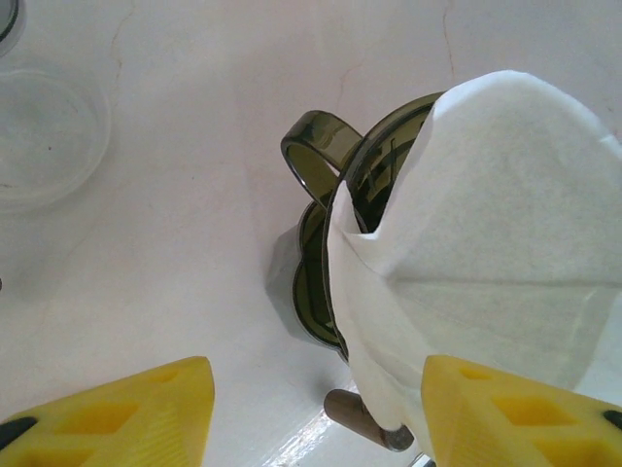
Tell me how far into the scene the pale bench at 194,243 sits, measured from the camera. It's roughly 258 mm from the lens.
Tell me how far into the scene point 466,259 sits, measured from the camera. It's roughly 140 mm from the lens.
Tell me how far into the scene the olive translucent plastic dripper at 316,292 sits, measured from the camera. It's roughly 169 mm from the lens.
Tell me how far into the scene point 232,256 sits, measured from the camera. It's roughly 262 mm from the lens.
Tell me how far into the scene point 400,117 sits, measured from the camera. It's roughly 114 mm from the lens.
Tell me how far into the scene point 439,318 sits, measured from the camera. It's roughly 141 mm from the lens.
